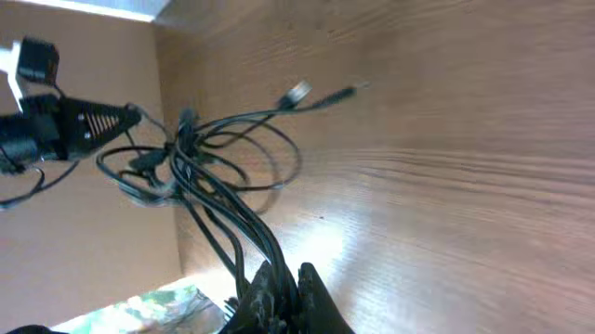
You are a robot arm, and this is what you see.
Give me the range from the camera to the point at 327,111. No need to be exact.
16 in
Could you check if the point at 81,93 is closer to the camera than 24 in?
no
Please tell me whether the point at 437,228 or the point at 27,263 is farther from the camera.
the point at 27,263
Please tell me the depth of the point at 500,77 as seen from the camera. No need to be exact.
10 in
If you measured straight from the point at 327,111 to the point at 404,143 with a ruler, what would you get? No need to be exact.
5 in
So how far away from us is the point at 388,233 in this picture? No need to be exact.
14 in
